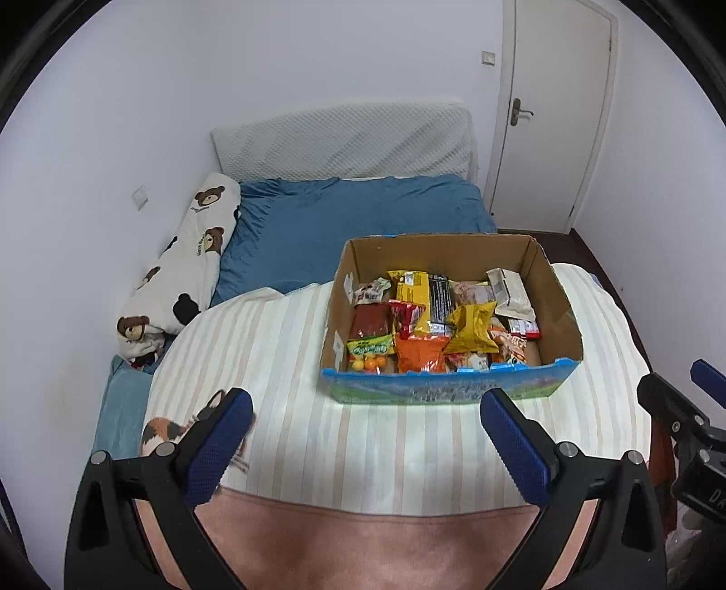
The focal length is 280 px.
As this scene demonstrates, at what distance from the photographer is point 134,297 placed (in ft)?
2.496

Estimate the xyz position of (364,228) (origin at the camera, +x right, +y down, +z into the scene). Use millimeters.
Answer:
(4, -336, 1175)

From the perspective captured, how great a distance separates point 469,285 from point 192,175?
1.427 metres

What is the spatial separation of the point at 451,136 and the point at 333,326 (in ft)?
4.685

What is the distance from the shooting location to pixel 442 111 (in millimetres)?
1183

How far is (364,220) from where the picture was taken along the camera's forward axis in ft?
3.965

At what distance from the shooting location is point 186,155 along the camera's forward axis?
3.469 ft

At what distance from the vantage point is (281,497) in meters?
0.302

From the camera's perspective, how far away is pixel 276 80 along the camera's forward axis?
1054 millimetres

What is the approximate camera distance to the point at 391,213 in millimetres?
1222

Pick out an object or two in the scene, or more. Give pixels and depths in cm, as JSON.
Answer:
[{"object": "orange bag", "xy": [420, 354], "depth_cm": 37.6}, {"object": "blue sheet", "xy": [345, 213], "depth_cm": 124.6}, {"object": "red packet", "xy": [370, 320], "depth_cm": 45.6}, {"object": "cardboard box", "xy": [558, 313], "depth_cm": 33.9}, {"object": "white pouch", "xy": [511, 291], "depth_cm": 40.3}, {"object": "striped blanket", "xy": [282, 363], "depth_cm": 41.5}]

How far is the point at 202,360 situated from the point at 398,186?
4.188 feet

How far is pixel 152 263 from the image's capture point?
922 mm

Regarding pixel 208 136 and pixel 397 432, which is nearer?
pixel 397 432

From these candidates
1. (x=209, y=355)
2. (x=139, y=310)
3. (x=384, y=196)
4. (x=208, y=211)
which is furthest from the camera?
(x=384, y=196)

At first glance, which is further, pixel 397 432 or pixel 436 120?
pixel 436 120

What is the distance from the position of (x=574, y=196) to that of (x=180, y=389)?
2.430m

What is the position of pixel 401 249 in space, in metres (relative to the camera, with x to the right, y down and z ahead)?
(0.064, -0.096, 0.462)
